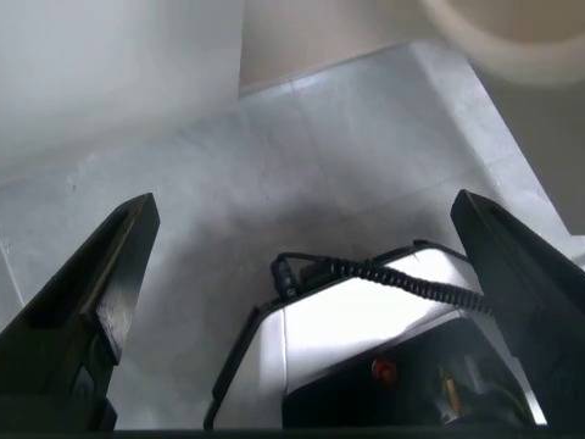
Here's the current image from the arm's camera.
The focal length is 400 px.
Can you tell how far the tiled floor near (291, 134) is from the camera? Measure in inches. 27.8
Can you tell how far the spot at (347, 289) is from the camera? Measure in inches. 18.5
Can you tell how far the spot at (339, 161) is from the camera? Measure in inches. 28.3
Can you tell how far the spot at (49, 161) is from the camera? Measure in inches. 20.5
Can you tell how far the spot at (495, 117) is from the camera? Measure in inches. 30.4
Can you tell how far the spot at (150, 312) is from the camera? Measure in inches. 25.7
